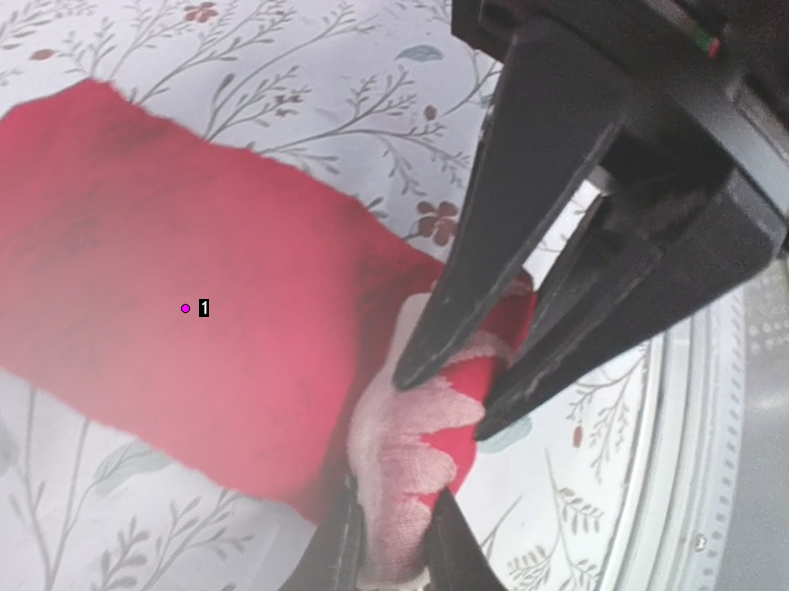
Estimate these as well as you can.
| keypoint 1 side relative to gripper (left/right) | left |
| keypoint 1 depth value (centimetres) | 9.0 |
